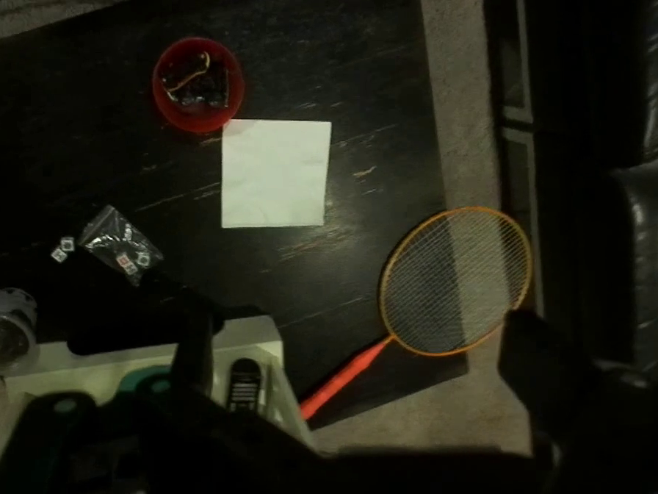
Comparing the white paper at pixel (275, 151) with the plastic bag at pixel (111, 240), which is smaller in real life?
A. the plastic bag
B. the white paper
A

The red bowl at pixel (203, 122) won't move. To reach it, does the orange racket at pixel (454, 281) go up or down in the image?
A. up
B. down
A

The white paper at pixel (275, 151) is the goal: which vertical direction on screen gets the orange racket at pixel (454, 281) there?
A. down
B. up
B

